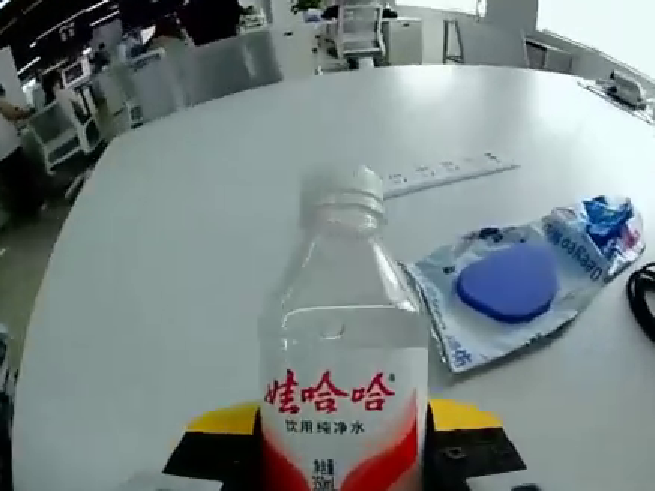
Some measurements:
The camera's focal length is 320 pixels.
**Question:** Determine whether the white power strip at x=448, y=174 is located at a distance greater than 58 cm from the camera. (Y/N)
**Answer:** N.

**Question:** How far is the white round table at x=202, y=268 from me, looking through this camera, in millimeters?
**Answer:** 313 mm.

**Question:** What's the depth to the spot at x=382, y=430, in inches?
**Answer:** 2.8 in.

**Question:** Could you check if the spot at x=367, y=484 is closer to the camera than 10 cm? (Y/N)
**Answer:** Y.

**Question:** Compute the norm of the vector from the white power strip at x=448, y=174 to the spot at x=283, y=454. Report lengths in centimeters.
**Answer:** 39.3 cm.

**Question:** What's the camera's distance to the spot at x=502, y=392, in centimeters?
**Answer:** 19.1 cm.

